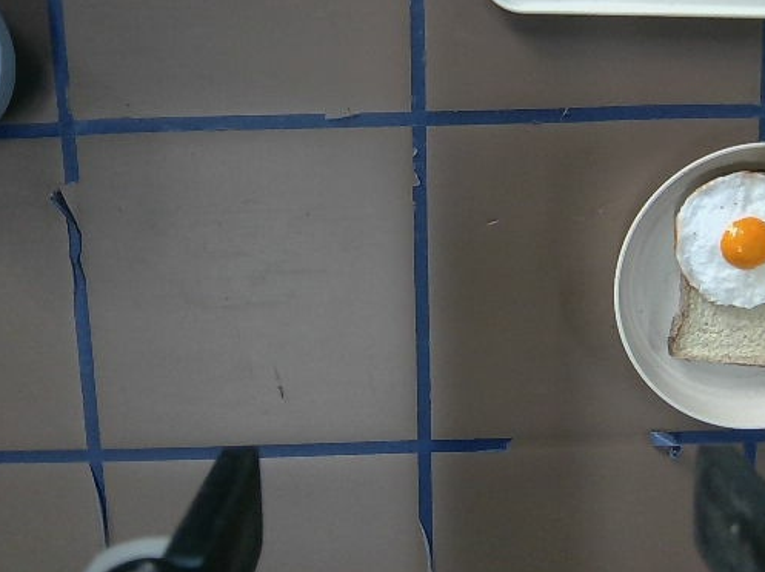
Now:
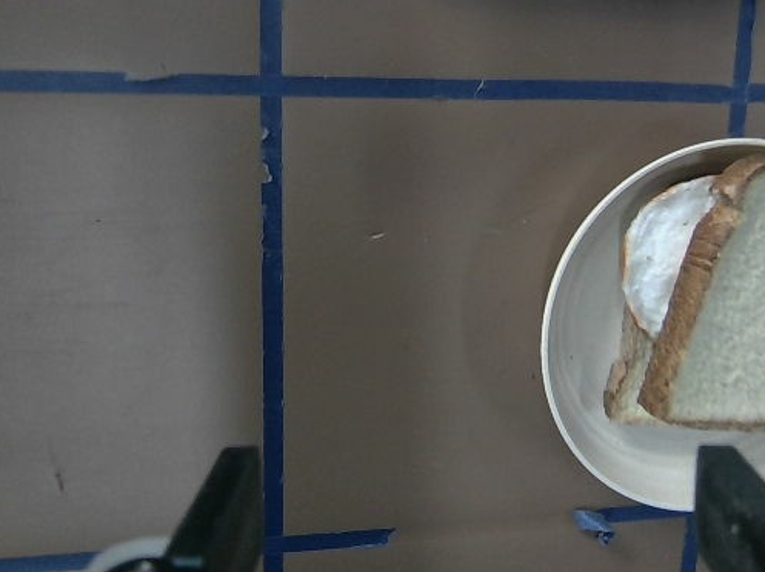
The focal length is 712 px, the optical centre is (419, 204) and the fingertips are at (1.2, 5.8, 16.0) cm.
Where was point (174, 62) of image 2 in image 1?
[355, 105]
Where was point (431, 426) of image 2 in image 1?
[536, 362]
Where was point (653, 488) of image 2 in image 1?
[712, 412]
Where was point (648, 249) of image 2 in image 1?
[694, 227]
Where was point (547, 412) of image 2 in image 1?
[624, 353]
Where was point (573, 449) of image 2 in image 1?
[647, 382]
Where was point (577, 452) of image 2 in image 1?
[651, 384]
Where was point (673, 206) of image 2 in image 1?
[712, 195]
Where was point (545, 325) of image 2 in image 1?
[618, 285]
